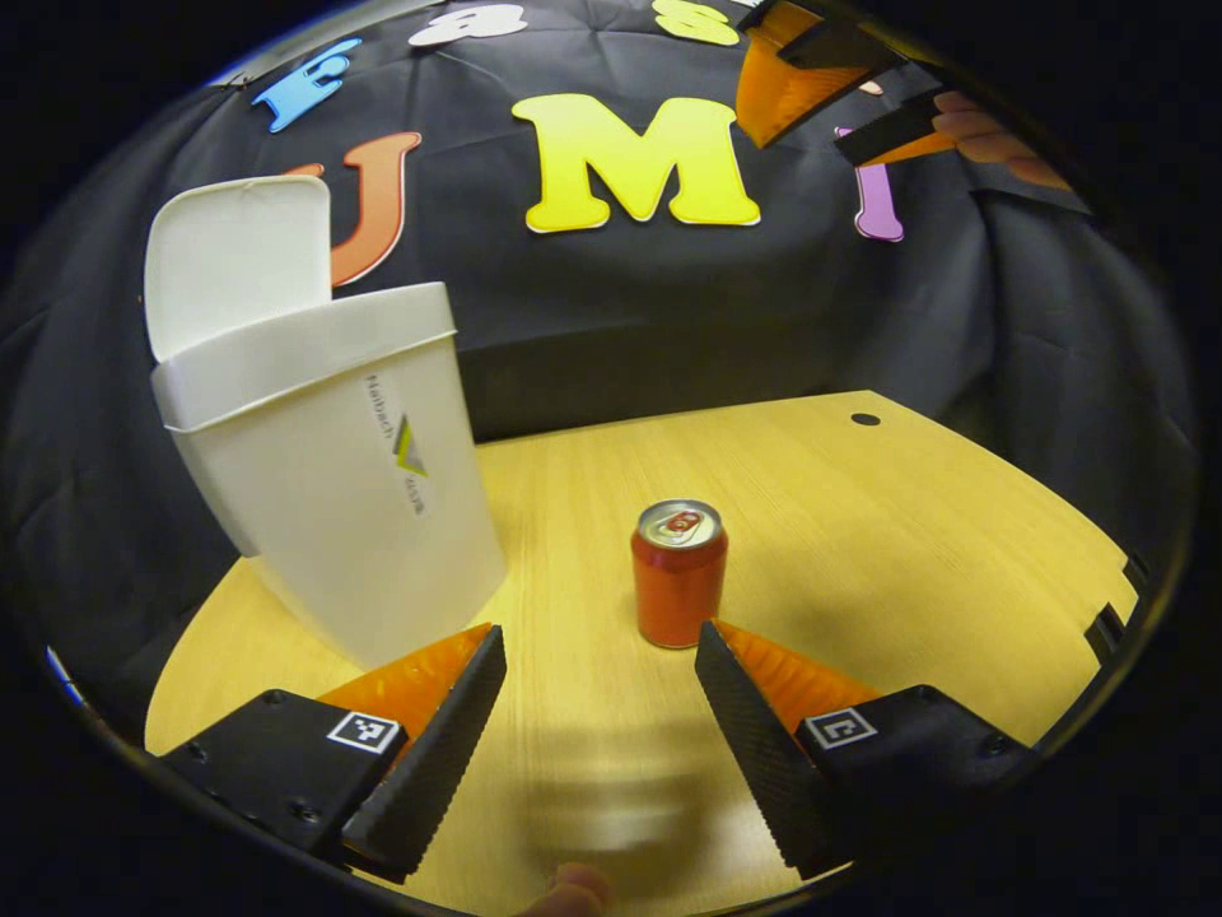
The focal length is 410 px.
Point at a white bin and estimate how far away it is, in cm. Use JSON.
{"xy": [306, 383], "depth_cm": 16.1}
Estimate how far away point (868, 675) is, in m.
0.209
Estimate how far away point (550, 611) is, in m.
0.317
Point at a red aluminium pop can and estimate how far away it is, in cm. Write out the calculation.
Position in the image: (679, 539)
Opposite edges: (634, 573), (723, 573)
Size in the image = 723 − 634 = 89 px
True size ≈ 5.4 cm
Distance from the camera = focal length × true size / size in the image = 410 × 5.4 / 89 = 24.9 cm
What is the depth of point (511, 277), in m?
0.465
